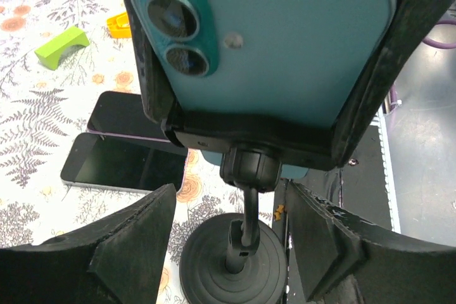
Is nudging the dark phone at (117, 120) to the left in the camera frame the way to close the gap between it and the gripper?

no

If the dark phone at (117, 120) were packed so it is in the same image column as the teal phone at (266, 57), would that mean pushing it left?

no

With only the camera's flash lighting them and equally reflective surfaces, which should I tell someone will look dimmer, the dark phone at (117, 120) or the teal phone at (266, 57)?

the dark phone

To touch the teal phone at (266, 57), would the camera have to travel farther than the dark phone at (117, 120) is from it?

no

